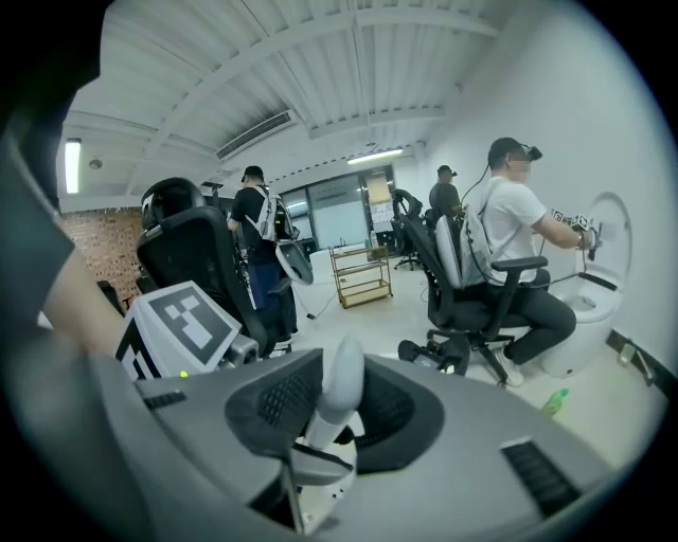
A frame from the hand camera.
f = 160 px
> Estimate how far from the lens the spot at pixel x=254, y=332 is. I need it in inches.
That's 23.2 inches.
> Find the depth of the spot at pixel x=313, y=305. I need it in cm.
I'd estimate 223.2 centimeters.
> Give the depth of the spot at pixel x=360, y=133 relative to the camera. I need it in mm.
I'd say 2704 millimeters.
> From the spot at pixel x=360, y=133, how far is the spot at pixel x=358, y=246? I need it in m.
Best guess: 2.715 meters.
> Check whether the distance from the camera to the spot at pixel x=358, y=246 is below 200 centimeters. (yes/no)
No
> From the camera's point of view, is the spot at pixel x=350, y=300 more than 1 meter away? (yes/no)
Yes
